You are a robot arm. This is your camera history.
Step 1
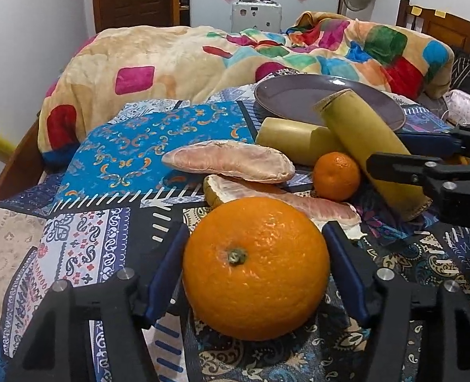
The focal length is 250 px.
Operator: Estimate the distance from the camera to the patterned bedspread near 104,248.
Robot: Around 149 millimeters.
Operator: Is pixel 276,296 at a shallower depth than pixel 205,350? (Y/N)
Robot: Y.
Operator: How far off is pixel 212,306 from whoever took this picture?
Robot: Around 84 millimeters.
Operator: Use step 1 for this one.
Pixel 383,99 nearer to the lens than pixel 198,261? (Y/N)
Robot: N.
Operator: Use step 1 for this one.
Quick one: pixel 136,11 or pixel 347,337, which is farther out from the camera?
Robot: Pixel 136,11.
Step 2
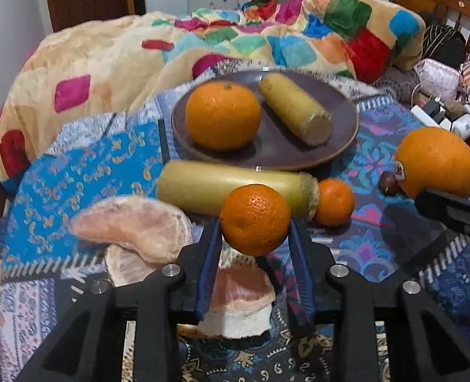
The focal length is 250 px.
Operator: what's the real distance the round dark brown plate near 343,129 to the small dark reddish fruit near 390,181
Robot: Around 72 millimeters.
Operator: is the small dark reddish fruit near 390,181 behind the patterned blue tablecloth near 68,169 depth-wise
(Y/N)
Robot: N.
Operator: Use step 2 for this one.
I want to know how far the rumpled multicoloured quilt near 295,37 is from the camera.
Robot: Around 528 millimeters.
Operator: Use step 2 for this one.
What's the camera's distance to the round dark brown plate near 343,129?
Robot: Around 218 millimeters.
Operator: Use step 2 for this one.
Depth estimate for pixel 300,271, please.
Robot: Around 89 millimeters.
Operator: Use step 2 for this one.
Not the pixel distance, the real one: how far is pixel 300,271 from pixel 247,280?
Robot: Around 60 millimeters.
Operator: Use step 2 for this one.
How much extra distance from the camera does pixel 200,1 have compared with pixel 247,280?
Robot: Around 1104 millimeters.
